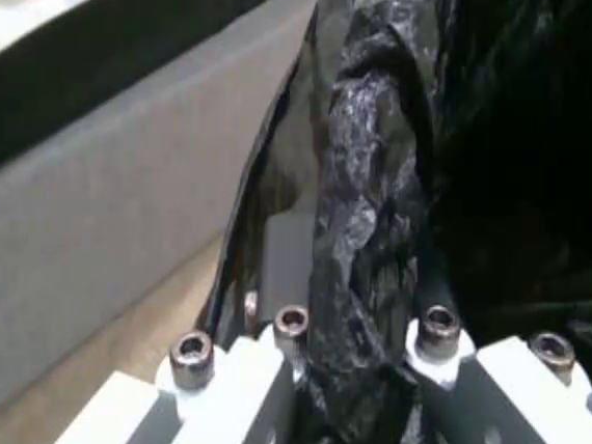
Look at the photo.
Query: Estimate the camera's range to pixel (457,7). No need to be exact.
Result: 5 inches
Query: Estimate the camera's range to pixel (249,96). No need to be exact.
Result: 23 inches
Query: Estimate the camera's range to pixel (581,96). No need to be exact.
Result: 7 inches
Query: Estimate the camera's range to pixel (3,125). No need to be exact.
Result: 14 inches
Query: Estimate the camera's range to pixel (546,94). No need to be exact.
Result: 7 inches
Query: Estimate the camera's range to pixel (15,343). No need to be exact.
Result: 17 inches
